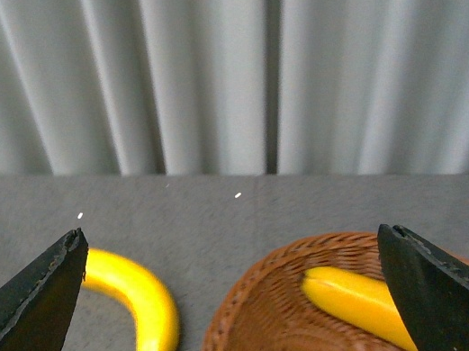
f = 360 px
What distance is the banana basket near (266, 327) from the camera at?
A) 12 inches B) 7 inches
A
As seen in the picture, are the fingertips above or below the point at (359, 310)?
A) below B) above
B
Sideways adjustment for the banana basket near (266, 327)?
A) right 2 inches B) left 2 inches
A
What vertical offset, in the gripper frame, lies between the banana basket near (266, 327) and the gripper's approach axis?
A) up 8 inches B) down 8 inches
B
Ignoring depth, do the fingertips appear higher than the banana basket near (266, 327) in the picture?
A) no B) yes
B
